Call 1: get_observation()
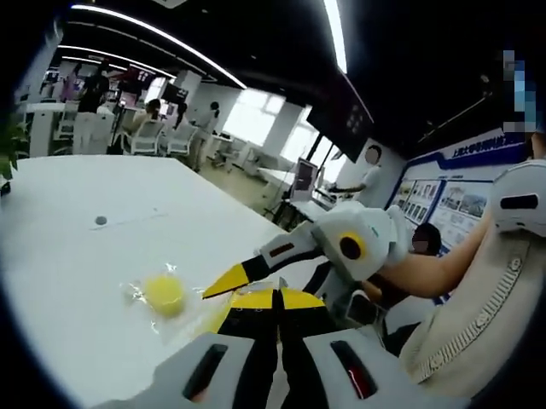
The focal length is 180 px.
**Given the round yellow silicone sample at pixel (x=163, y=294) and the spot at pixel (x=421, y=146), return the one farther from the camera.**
spot at pixel (x=421, y=146)

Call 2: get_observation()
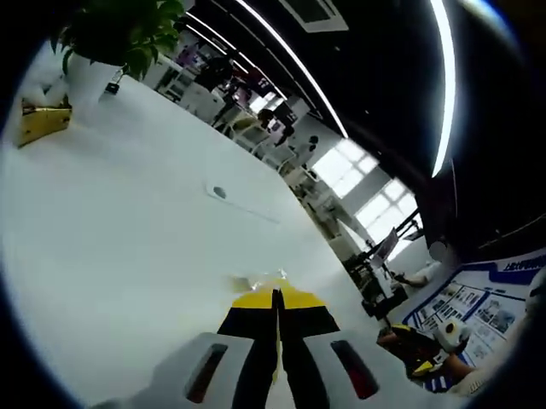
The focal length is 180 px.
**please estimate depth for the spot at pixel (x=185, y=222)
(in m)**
0.29

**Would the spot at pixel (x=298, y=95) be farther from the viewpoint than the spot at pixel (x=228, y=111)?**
Yes

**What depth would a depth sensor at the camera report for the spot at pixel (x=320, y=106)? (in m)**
5.55

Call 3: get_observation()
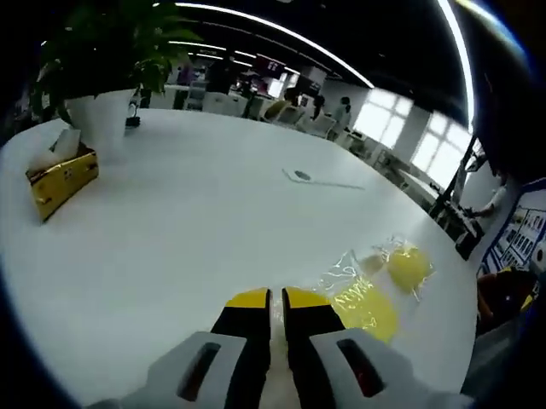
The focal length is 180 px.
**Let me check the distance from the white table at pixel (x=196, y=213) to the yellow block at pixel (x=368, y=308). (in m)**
0.21

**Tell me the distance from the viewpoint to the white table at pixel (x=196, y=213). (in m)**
0.21

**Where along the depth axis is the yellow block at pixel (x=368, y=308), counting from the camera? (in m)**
0.12

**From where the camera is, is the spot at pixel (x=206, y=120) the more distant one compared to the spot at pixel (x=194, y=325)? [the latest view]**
Yes

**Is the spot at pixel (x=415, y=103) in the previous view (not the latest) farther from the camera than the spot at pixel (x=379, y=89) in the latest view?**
No

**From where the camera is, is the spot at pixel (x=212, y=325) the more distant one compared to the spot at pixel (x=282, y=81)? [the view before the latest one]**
No

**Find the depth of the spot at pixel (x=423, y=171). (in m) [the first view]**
2.52

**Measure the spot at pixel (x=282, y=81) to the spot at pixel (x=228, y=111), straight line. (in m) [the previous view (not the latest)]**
3.72

